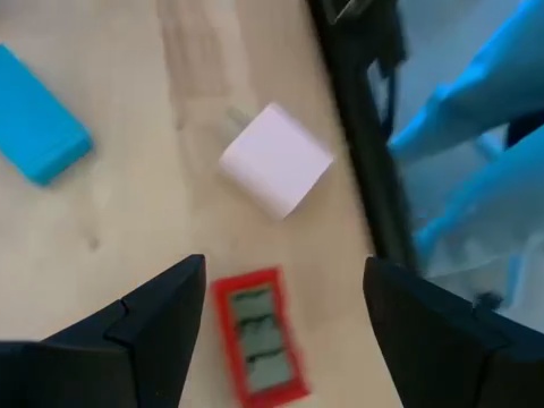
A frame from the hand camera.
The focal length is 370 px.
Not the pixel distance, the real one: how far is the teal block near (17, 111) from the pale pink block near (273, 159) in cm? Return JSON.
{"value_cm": 12.2}
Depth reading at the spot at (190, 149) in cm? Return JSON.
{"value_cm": 19.6}
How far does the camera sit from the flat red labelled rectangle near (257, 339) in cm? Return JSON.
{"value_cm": 17.2}
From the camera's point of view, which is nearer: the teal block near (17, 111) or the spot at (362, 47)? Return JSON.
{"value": "teal block near (17, 111)"}
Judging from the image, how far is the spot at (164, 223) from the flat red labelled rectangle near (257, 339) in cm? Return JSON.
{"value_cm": 7.3}
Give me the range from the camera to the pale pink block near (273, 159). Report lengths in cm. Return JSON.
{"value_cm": 18.0}
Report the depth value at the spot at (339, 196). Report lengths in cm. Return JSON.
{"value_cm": 21.3}
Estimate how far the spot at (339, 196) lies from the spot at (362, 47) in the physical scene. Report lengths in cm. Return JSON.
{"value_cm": 9.0}
